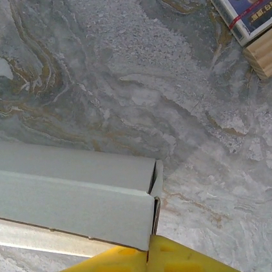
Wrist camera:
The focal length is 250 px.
Operator: Looking at the image, is the small packet at (254, 14) situated on the gripper's left or right?
Robot: Right
Operator: For the hand to aim right at the small packet at (254, 14), up or down according to its camera?
Robot: Up
Operator: In the direction the gripper is pointing, how far off is the small packet at (254, 14) (centimetres)?
Robot: 14.6 centimeters
